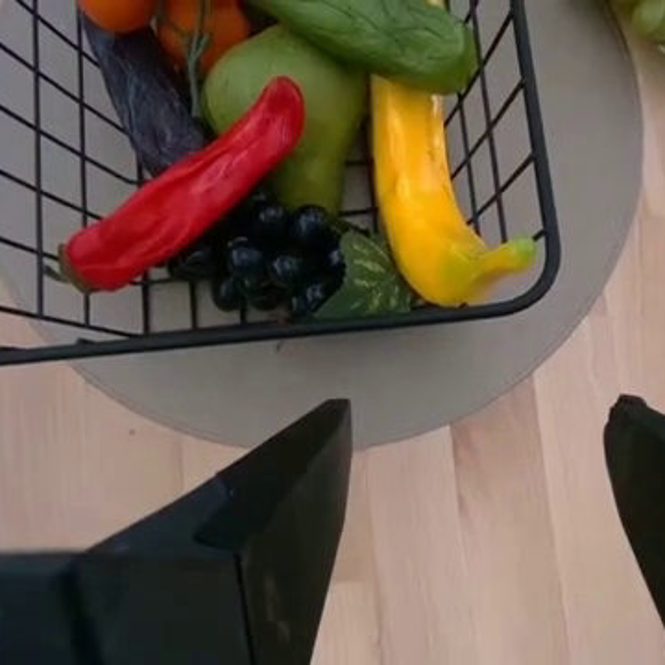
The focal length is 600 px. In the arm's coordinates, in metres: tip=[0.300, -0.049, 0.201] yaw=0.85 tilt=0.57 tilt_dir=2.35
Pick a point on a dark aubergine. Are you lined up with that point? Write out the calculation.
Dark aubergine: pixel (137, 102)
Going straight down, the gripper lands at: (425, 450)
Offset right in the picture ≈ -0.140 m
Offset up in the picture ≈ 0.159 m
Picture right, in the arm's axes = (cos(yaw), sin(yaw)) = (cos(0.85), sin(0.85)) = (0.660, 0.751)
Picture up, in the arm's axes = (-sin(yaw), cos(yaw)) = (-0.751, 0.660)
Move = offset right * picture right + offset up * picture up = -0.140 * (0.660, 0.751) + 0.159 * (-0.751, 0.660) = (-0.212, 0.000) m
New position = tip + move = (0.300, -0.049) + (-0.212, 0.000) = (0.088, -0.049) m
Length of the move = sqrt((-0.212)^2 + 0.000^2) = 0.212 m
Lined up (within 0.02 m)? 0.212 >= 0.02, so no
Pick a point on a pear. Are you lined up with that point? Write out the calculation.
Pear: pixel (311, 163)
Going straight down, the gripper lands at: (425, 450)
Offset right in the picture ≈ -0.058 m
Offset up in the picture ≈ 0.134 m
Picture right, in the arm's axes = (cos(yaw), sin(yaw)) = (cos(0.85), sin(0.85)) = (0.660, 0.751)
Picture up, in the arm's axes = (-sin(yaw), cos(yaw)) = (-0.751, 0.660)
Move = offset right * picture right + offset up * picture up = -0.058 * (0.660, 0.751) + 0.134 * (-0.751, 0.660) = (-0.139, 0.045) m
New position = tip + move = (0.300, -0.049) + (-0.139, 0.045) = (0.161, -0.004) m
Length of the move = sqrt((-0.139)^2 + 0.045^2) = 0.146 m
Lined up (within 0.02 m)? 0.146 >= 0.02, so no
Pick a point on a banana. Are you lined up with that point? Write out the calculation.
Banana: pixel (423, 204)
Going straight down, the gripper lands at: (425, 450)
Offset right in the picture ≈ -0.005 m
Offset up in the picture ≈ 0.098 m
Picture right, in the arm's axes = (cos(yaw), sin(yaw)) = (cos(0.85), sin(0.85)) = (0.660, 0.751)
Picture up, in the arm's axes = (-sin(yaw), cos(yaw)) = (-0.751, 0.660)
Move = offset right * picture right + offset up * picture up = -0.005 * (0.660, 0.751) + 0.098 * (-0.751, 0.660) = (-0.077, 0.061) m
New position = tip + move = (0.300, -0.049) + (-0.077, 0.061) = (0.223, 0.012) m
Length of the move = sqrt((-0.077)^2 + 0.061^2) = 0.098 m
Lined up (within 0.02 m)? 0.098 >= 0.02, so no
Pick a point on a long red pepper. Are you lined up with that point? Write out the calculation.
Long red pepper: pixel (185, 185)
Going straight down, the gripper lands at: (425, 450)
Offset right in the picture ≈ -0.106 m
Offset up in the picture ≈ 0.109 m
Picture right, in the arm's axes = (cos(yaw), sin(yaw)) = (cos(0.85), sin(0.85)) = (0.660, 0.751)
Picture up, in the arm's axes = (-sin(yaw), cos(yaw)) = (-0.751, 0.660)
Move = offset right * picture right + offset up * picture up = -0.106 * (0.660, 0.751) + 0.109 * (-0.751, 0.660) = (-0.152, -0.008) m
New position = tip + move = (0.300, -0.049) + (-0.152, -0.008) = (0.148, -0.057) m
Length of the move = sqrt((-0.152)^2 + (-0.008)^2) = 0.152 m
Lined up (within 0.02 m)? 0.152 >= 0.02, so no
